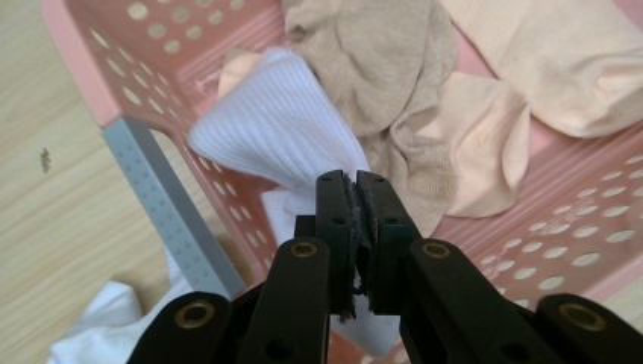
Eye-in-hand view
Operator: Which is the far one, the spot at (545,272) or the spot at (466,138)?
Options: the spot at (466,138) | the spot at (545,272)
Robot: the spot at (466,138)
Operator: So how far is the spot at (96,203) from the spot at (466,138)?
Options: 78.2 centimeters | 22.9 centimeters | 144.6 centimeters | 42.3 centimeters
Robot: 22.9 centimeters
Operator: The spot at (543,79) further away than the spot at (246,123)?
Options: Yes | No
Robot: Yes
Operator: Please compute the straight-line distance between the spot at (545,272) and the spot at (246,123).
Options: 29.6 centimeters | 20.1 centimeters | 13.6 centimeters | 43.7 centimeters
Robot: 13.6 centimeters
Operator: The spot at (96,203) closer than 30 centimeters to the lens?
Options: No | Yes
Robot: Yes
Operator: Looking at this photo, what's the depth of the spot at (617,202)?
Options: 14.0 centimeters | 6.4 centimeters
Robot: 14.0 centimeters
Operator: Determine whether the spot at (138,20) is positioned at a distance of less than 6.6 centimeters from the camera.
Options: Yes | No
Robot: No
